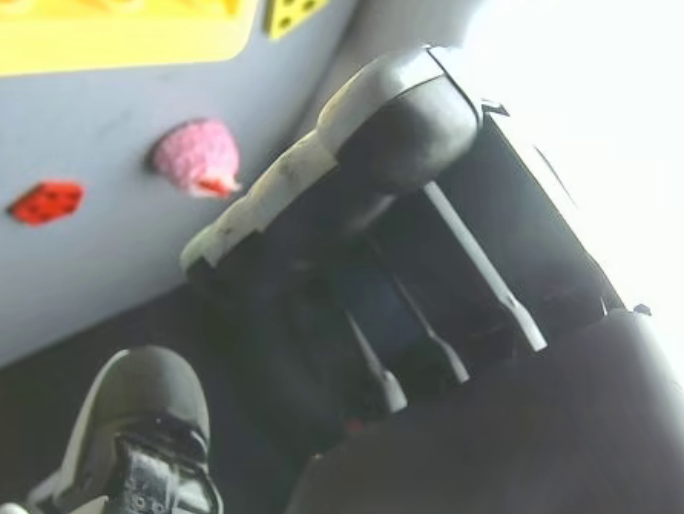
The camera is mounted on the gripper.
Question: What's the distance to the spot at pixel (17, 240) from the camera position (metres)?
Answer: 0.467

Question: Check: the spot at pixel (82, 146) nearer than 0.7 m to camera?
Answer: yes

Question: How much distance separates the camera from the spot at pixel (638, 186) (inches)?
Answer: 13.9

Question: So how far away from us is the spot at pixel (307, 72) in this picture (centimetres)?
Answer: 50.3

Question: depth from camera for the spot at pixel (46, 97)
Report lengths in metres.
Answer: 0.356

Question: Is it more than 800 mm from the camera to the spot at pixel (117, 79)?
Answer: no

